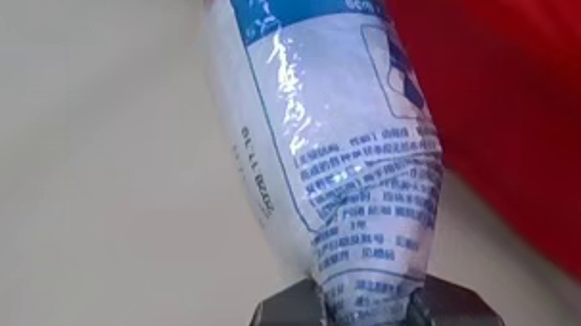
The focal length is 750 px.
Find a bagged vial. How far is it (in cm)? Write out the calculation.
Location: (328, 127)
Edges: (263, 224), (442, 167)
Size in the image = √((442 − 263)² + (224 − 167)²) = 188 px
True size ≈ 2.4 cm
Distance = focal length × true size ÷ size in the image = 750 × 2.4 ÷ 188 = 9.6 cm
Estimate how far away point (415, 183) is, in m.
0.092
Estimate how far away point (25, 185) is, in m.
0.180
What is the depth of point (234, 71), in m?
0.101
